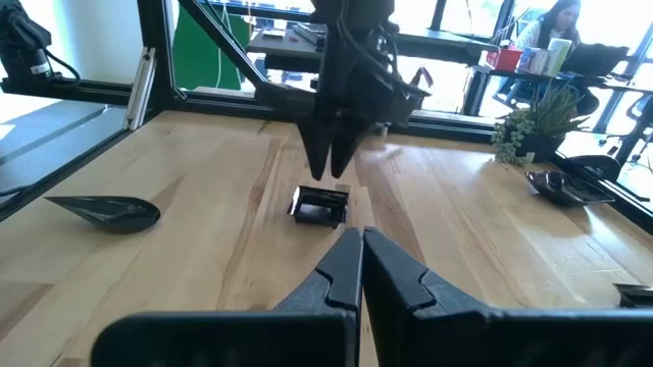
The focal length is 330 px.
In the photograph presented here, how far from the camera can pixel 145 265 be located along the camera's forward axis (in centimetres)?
28.1

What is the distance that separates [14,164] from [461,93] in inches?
125.13

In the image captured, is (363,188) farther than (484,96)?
No

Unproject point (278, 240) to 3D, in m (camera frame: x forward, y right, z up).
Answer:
(0.331, -0.055, -0.056)

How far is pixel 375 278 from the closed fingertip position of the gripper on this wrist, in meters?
0.028

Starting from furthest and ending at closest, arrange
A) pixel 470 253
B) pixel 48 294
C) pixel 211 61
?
pixel 211 61 > pixel 470 253 > pixel 48 294

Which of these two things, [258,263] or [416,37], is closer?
[258,263]

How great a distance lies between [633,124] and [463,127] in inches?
139.19

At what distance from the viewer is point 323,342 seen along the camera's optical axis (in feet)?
0.112

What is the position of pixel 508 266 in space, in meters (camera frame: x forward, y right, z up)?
(0.337, 0.181, -0.084)

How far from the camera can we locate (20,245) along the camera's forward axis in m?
0.283

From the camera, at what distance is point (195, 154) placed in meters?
0.472

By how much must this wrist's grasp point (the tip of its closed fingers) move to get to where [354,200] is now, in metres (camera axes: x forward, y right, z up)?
(0.306, 0.017, -0.001)

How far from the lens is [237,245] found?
0.318 meters

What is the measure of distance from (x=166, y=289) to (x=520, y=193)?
0.475m

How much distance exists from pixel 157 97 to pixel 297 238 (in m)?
0.440

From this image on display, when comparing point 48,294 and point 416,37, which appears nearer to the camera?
point 48,294

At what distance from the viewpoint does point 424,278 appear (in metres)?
0.069

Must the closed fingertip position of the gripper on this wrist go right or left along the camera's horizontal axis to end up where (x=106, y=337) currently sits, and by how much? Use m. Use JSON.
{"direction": "left", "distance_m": 0.034}

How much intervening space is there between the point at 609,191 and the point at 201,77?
2.917m

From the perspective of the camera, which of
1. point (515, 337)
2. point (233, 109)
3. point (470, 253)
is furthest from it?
point (233, 109)

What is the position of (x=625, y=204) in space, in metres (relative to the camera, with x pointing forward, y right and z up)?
(0.466, 0.419, -0.028)

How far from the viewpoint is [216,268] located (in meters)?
0.288

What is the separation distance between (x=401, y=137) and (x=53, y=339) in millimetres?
566

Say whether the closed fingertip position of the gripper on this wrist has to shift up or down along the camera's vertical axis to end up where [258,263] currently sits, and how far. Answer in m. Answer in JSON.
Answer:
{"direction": "down", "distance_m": 0.053}

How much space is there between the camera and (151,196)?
0.371 m

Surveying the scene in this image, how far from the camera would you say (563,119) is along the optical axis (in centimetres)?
54.9
